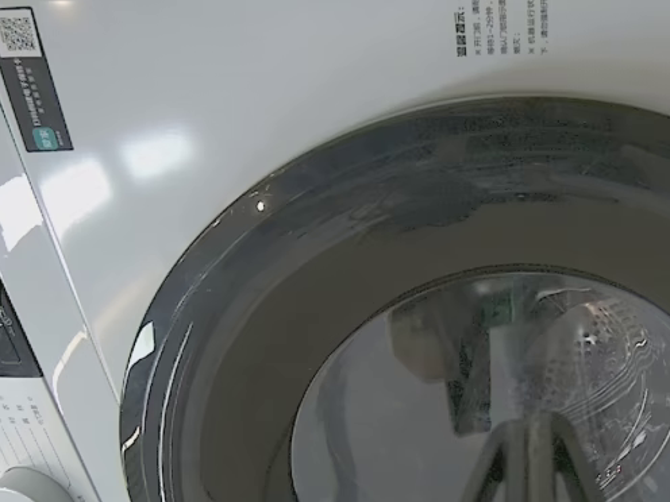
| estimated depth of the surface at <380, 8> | 38.4 centimeters |
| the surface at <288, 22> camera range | 39.5 centimeters |
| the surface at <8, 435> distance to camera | 53.5 centimeters |
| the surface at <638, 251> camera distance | 36.6 centimeters |
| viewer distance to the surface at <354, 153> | 37.6 centimeters |
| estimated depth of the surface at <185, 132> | 42.9 centimeters |
